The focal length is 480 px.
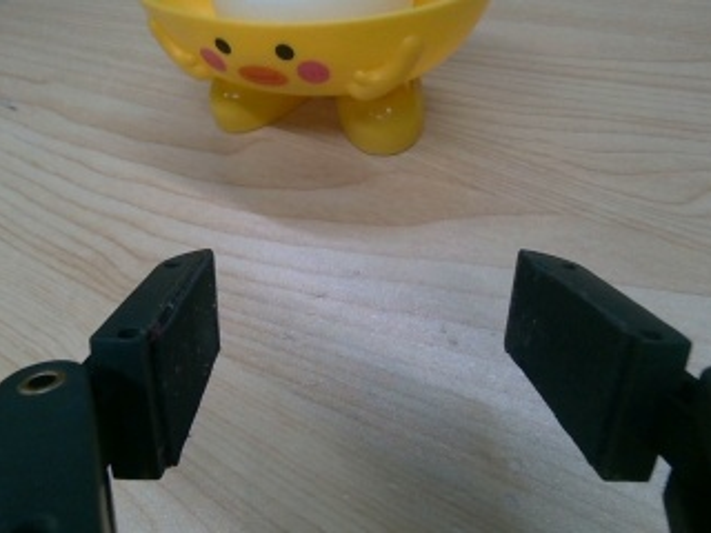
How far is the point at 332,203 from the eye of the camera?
168mm

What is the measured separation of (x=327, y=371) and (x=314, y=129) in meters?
0.100

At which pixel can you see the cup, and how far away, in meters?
(307,54), 0.136 meters

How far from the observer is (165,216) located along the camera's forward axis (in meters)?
0.174

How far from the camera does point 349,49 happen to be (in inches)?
5.27

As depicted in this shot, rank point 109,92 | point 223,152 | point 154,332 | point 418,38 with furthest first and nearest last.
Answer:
point 109,92, point 223,152, point 418,38, point 154,332

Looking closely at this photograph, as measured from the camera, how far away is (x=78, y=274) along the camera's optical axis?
16.4cm

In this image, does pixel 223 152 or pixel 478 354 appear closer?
pixel 478 354

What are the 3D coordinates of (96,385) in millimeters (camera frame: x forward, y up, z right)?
(67, -17, -37)

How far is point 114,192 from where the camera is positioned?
184 millimetres

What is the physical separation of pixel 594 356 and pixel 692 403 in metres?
0.014

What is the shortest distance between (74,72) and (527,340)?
0.250 m

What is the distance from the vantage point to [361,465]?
121mm

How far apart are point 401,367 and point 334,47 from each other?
90mm

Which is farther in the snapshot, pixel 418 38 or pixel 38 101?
pixel 38 101

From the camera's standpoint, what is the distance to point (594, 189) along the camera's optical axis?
0.525ft

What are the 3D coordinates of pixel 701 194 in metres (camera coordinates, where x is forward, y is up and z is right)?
(0.155, 0.022, 0.106)

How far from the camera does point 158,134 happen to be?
0.200 meters
